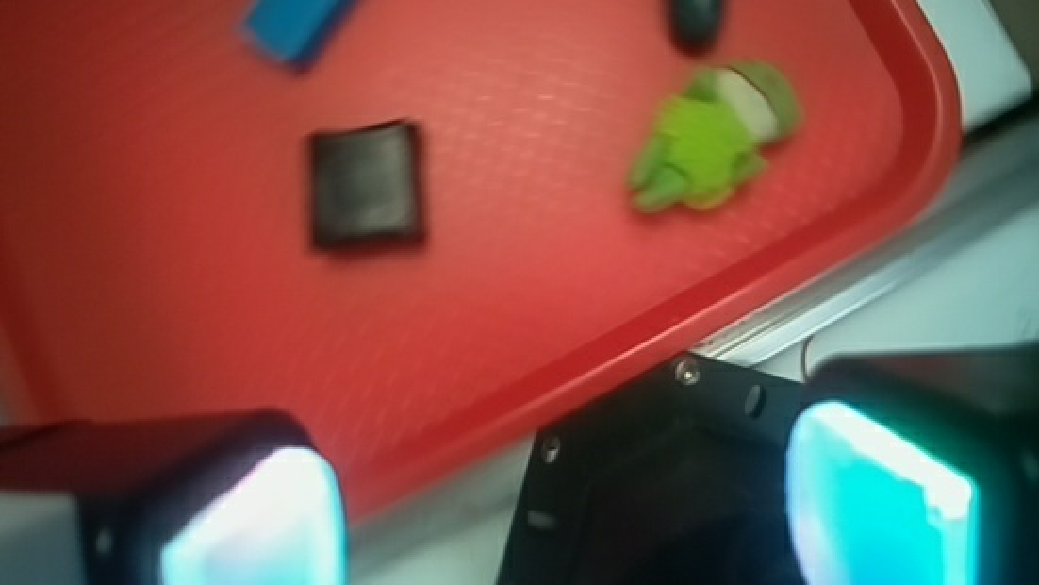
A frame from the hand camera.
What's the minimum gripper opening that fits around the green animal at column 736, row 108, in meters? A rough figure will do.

0.04 meters

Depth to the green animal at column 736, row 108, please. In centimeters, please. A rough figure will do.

23 centimeters

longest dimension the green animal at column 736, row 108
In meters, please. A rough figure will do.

0.07 meters

